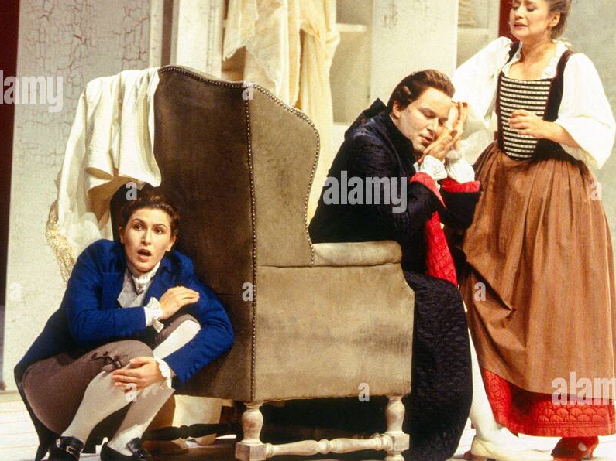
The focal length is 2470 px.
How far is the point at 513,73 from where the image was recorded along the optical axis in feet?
24.0

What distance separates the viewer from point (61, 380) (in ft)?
19.8

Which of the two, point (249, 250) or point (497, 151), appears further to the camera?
point (497, 151)

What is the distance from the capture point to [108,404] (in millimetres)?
5951

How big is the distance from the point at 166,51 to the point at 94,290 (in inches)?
122

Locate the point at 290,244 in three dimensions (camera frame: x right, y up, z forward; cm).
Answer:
(-4, -3, 627)

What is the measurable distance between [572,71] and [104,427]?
1842 mm

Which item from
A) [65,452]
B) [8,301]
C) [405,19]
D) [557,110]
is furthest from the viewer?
[405,19]

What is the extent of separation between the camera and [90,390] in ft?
19.5

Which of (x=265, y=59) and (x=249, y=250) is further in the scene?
(x=265, y=59)

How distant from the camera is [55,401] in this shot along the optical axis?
19.8 feet

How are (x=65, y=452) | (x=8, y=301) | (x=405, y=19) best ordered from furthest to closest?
(x=405, y=19) → (x=8, y=301) → (x=65, y=452)

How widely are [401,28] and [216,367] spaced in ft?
16.7

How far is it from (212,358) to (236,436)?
3.86 feet

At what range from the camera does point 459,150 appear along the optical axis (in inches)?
276

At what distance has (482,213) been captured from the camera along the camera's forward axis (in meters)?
7.29

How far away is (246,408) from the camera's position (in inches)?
248

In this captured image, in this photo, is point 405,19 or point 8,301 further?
point 405,19

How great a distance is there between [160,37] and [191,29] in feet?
0.39

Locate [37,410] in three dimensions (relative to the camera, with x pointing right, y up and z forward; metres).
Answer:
(-0.67, -0.44, 6.10)

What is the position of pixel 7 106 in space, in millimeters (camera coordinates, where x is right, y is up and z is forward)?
(-2277, 942, 18775)

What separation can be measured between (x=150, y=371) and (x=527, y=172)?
5.46 ft

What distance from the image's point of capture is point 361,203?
6666 millimetres
